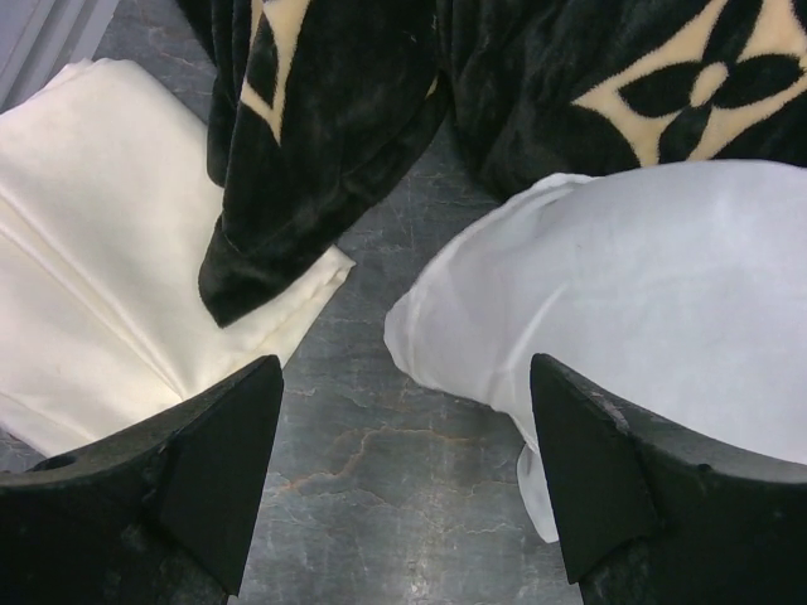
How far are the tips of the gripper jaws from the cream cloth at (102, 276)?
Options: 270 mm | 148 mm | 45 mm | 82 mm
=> 270 mm
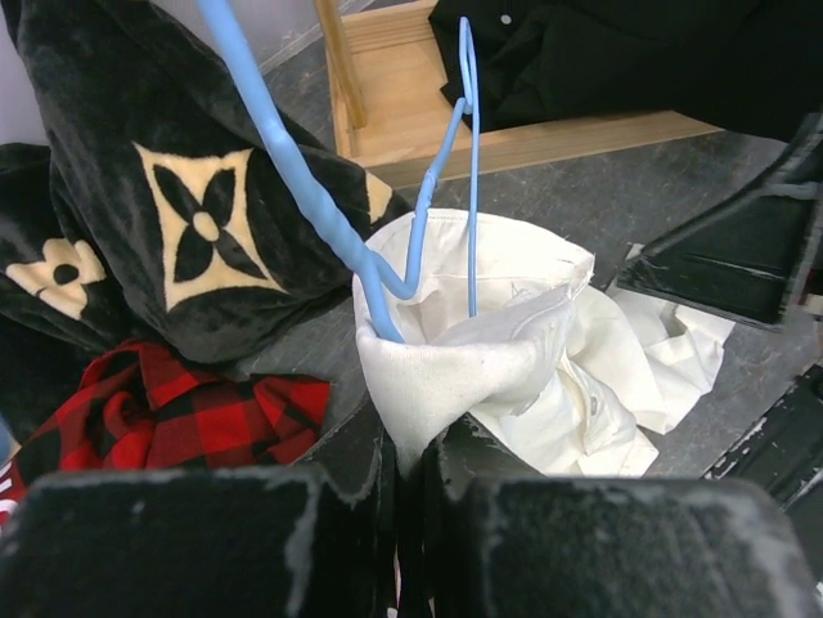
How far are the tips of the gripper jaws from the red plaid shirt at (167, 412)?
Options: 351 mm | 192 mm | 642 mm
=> 351 mm
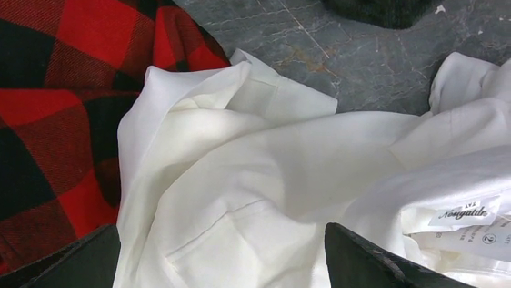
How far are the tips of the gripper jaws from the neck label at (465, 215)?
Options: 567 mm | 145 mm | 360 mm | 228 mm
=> 145 mm
